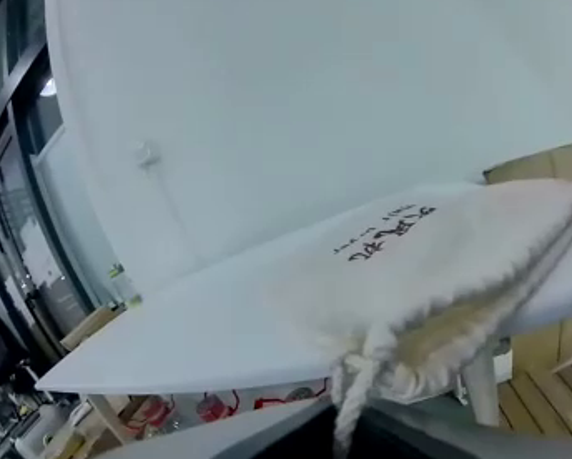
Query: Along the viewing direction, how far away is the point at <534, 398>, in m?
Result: 0.600 meters.
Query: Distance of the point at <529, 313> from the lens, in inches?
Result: 3.2 inches.
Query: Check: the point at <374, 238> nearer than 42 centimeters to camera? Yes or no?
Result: Yes.
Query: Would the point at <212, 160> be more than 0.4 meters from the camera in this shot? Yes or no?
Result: Yes.
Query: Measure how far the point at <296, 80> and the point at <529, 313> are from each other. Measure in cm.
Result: 88.7 centimeters.
